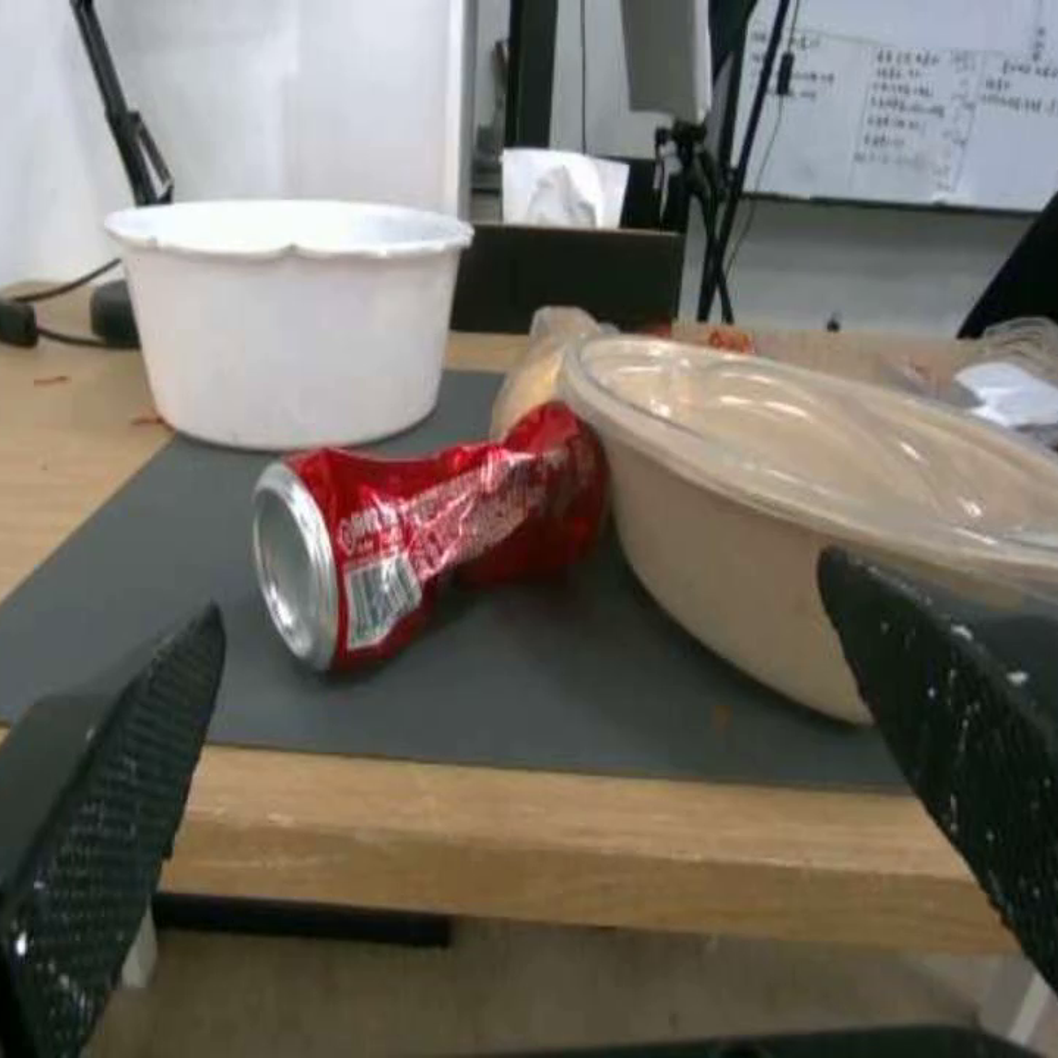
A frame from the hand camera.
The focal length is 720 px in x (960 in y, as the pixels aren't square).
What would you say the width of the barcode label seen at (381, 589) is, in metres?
~0.027 metres.
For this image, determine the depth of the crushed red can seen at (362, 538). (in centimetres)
~23.7 centimetres.
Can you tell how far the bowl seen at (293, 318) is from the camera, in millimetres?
~381 millimetres.
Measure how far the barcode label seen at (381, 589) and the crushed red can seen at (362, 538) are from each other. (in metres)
~0.015 metres.
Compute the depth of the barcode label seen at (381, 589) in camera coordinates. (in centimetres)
~24.1 centimetres.
